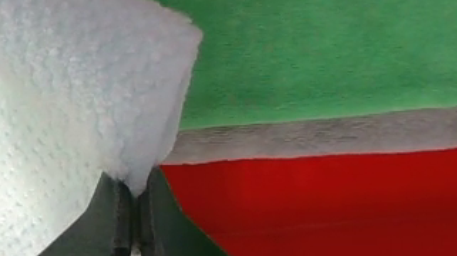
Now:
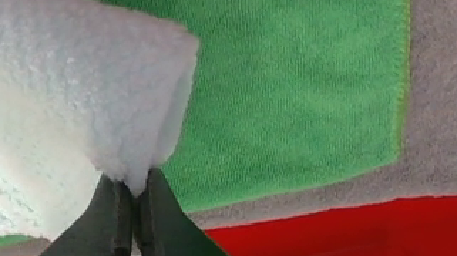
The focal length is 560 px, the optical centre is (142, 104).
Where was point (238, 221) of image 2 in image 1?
[366, 148]
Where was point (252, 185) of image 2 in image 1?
[401, 94]
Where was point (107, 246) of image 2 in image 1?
on the gripper
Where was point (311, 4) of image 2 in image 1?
out of view
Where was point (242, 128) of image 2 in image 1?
[402, 30]
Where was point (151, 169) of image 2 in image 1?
on the gripper
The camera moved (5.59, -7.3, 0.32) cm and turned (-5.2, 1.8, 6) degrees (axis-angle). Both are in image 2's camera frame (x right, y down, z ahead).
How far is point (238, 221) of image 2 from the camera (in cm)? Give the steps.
Match in image 1: (366, 148)
Lens distortion: small
Without the rotation = (366, 148) rotated by (5.2, -1.8, -6) degrees = (346, 75)
Parallax in y = 75 − 221 = -146 px
Pixels from centre = 75 − 104 = -29 px
Depth = (focal length × move down − pixels from centre × move ahead) ÷ parallax = (560 × (-7.3) − (-29) × 0.32) ÷ (-146) = (-4088 − (-9.28)) ÷ (-146) = -4078.72 ÷ (-146) = 27.9 cm
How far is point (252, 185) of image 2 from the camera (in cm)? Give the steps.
Match in image 1: (401, 94)
Lens distortion: small
Without the rotation = (401, 94) rotated by (5.2, -1.8, -6) degrees = (377, 17)
Parallax in y = 17 − 185 = -168 px
Pixels from centre = 17 − 104 = -87 px
Depth = (focal length × move down − pixels from centre × move ahead) ÷ parallax = (560 × (-7.3) − (-87) × 0.32) ÷ (-168) = (-4088 − (-27.84)) ÷ (-168) = -4060.16 ÷ (-168) = 24.2 cm
